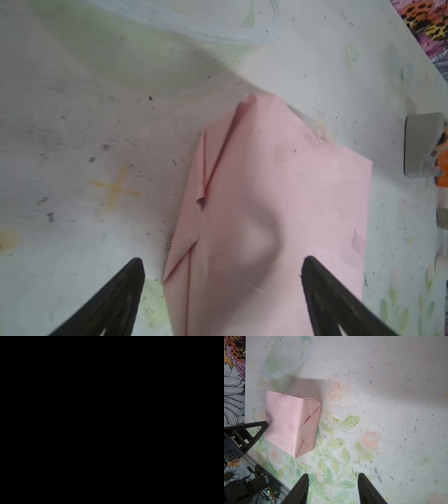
> Tell me how far into the scene the surface at x=362, y=65 sits, measured from the camera. (Unit: cm)
31.3 cm or so.
> Please tell me the depth of the surface at x=85, y=221 as seen from the camera. (Unit: cm)
That's 13.2 cm.
> Work out how far the surface at x=54, y=302 is from the camera's viewpoint. (Unit: cm)
Looks like 12.5 cm.
> Compute the norm of the vector from the grey tape dispenser at pixel x=421, y=146 to the surface at x=362, y=65. (Unit: cm)
Best guess: 19.8 cm.
